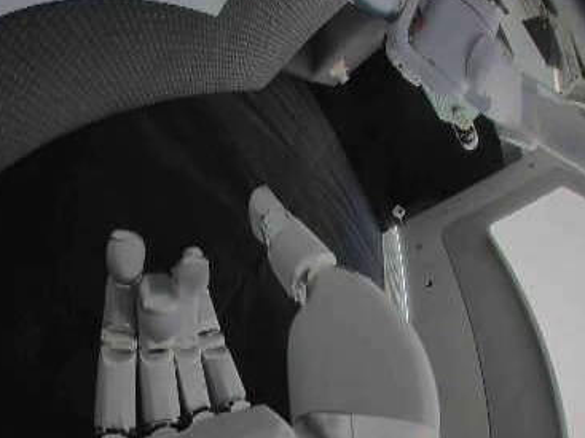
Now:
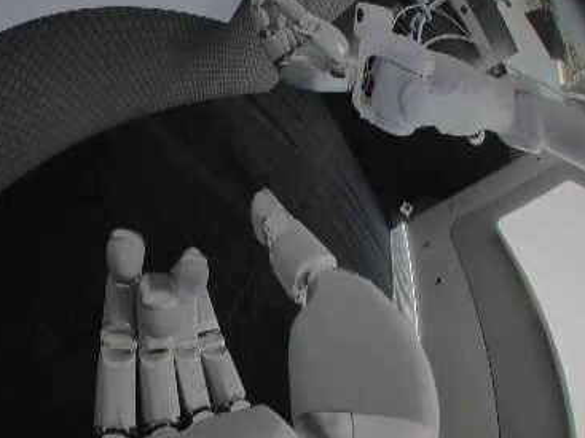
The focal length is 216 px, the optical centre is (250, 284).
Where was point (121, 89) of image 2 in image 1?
[110, 81]
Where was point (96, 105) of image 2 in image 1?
[84, 96]
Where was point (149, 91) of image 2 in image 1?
[138, 84]
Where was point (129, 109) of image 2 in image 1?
[118, 101]
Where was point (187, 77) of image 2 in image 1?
[178, 71]
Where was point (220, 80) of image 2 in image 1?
[212, 75]
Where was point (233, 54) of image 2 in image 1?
[225, 50]
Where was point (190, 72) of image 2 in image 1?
[181, 66]
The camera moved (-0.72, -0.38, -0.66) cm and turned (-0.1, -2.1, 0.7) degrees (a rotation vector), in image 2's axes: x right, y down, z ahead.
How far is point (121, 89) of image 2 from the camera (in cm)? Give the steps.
Same point in image 1: (110, 81)
Lens distortion: too large to triangulate
Depth by eye ≈ 20.7 cm
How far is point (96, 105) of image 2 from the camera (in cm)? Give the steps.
Same point in image 1: (84, 96)
Lens distortion: too large to triangulate
Depth by eye ≈ 19.1 cm
